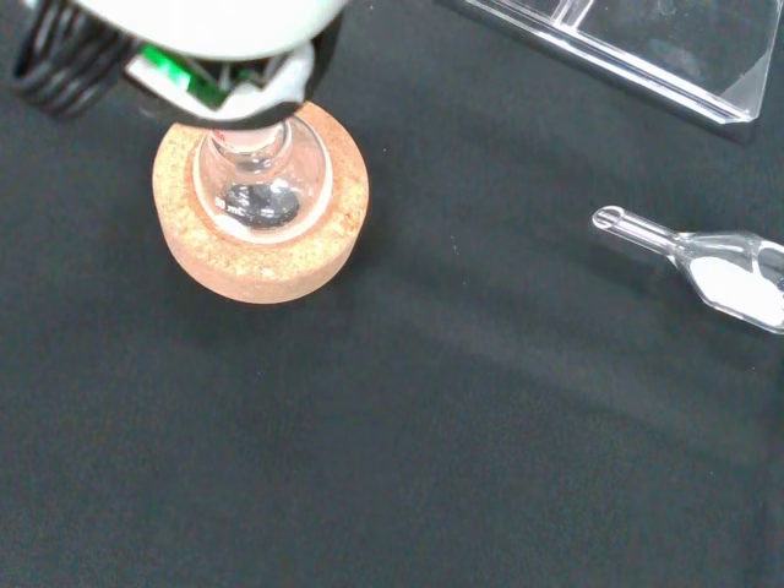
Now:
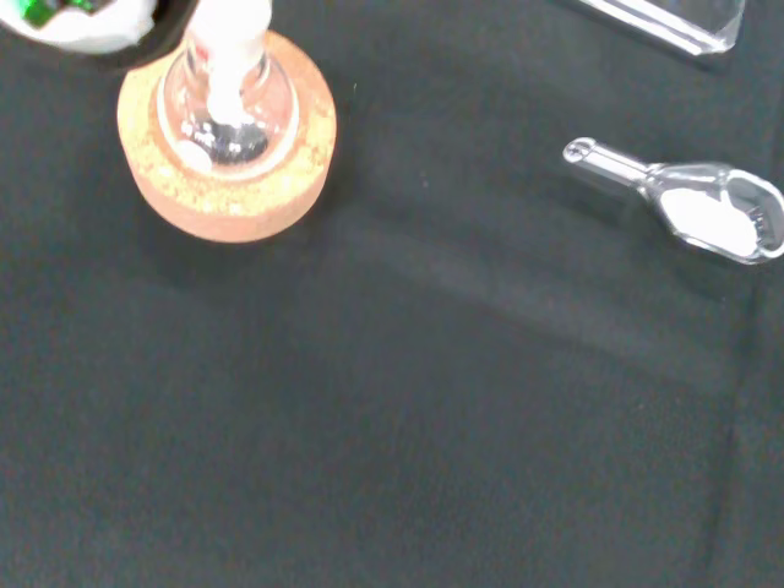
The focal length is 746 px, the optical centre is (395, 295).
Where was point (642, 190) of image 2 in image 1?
[672, 258]
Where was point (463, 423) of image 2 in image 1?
[492, 493]
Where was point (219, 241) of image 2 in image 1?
[249, 303]
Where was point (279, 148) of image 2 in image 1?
[312, 213]
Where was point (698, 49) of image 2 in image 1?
[723, 119]
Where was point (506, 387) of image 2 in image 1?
[535, 456]
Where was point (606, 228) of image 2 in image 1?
[635, 294]
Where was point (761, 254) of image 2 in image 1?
out of view
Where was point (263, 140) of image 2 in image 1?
[297, 204]
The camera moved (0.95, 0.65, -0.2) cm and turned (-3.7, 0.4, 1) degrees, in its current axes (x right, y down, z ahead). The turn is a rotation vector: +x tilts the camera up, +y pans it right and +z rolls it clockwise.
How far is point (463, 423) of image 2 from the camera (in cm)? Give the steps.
In image 1: (492, 493)
Lens distortion: small
With the camera's turn undone = (492, 493) rotated by (3.7, -0.4, -1) degrees = (488, 440)
Shift in x = 488 − 463 = 25 px
Pixels from centre = 488 − 395 = 93 px
Depth = (focal length × move right − pixels from centre × move ahead) ÷ shift = (746 × 0.95 − 93 × (-0.2)) ÷ 25 = (708.7 − (-18.6)) ÷ 25 = 727.3 ÷ 25 = 29.1 cm
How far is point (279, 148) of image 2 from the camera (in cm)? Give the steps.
In image 1: (312, 213)
Lens distortion: small
With the camera's turn undone = (312, 213) rotated by (3.7, -0.4, -1) degrees = (304, 165)
Shift in x = 304 − 279 = 25 px
Pixels from centre = 304 − 395 = -91 px
Depth = (focal length × move right − pixels from centre × move ahead) ÷ shift = (746 × 0.95 − (-91) × (-0.2)) ÷ 25 = (708.7 − 18.2) ÷ 25 = 690.5 ÷ 25 = 27.6 cm
